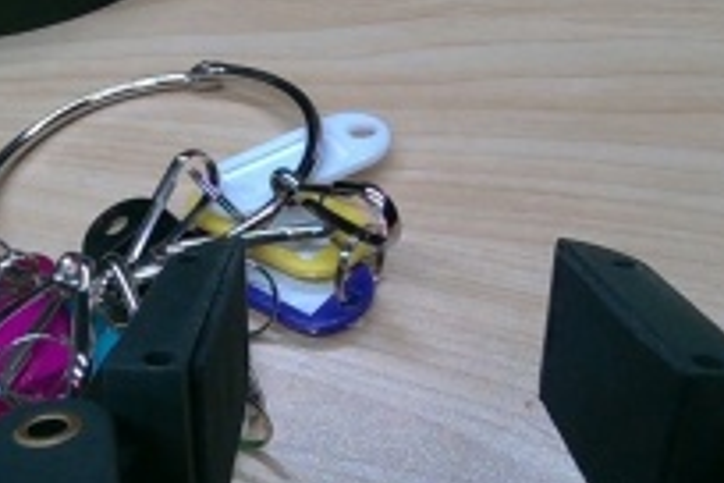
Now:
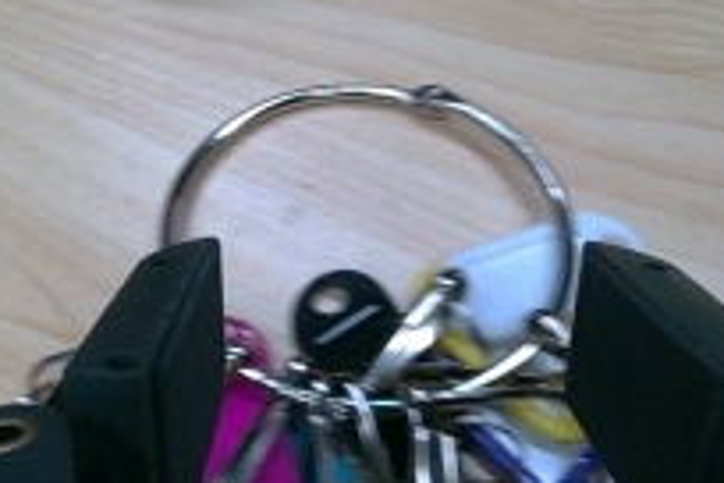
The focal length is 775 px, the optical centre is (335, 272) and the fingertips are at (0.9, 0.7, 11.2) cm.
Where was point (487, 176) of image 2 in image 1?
[259, 118]
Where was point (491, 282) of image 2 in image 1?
[248, 173]
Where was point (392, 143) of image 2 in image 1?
[177, 114]
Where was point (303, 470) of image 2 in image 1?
[77, 338]
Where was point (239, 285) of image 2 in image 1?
[45, 238]
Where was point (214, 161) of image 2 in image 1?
[23, 157]
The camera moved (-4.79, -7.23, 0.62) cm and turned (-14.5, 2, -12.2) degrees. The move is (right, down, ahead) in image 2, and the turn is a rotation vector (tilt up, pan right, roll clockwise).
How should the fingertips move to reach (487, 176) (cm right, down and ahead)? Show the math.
Same point in image 1: (259, 118)
Lens distortion: small
With the camera's turn undone = (259, 118) rotated by (14.5, -2, 12.2) degrees = (283, -119)
Parallax in y = -119 − 176 = -295 px
Pixels from centre = -119 − 272 = -391 px
Depth = (focal length × move down − pixels from centre × move ahead) / parallax = (775 × (-7.23) − (-391) × 0.62) / (-295) = (-5603.25 − (-242.42)) / (-295) = -5360.83 / (-295) = 18.2 cm
Right of the camera = (x − centre x) × depth / focal length = (487 − 335) × 18.2 / 775 = 3.6 cm
Down from the camera = (y − centre y) × depth / focal length = (176 − 272) × 18.2 / 775 = -2.3 cm
Offset = (right, down, depth) − fingertips = (3.6, -2.3, 18.2) − (0.9, 0.7, 11.2) = (2.7, -3.0, 7.0) cm
Between the fingers? no
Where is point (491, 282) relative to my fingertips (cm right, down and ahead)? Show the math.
Same point in image 1: (248, 173)
Lens distortion: small
With the camera's turn undone = (248, 173) rotated by (14.5, -2, 12.2) degrees = (260, -58)
Parallax in y = -58 − 282 = -340 px
Pixels from centre = -58 − 272 = -330 px
Depth = (focal length × move down − pixels from centre × move ahead) / parallax = (775 × (-7.23) − (-330) × 0.62) / (-340) = (-5603.25 − (-204.6)) / (-340) = -5398.65 / (-340) = 15.9 cm
Right of the camera = (x − centre x) × depth / focal length = (491 − 335) × 15.9 / 775 = 3.2 cm
Down from the camera = (y − centre y) × depth / focal length = (282 − 272) × 15.9 / 775 = 0.2 cm
Offset = (right, down, depth) − fingertips = (3.2, 0.2, 15.9) − (0.9, 0.7, 11.2) = (2.3, -0.5, 4.7) cm
Between the fingers? no
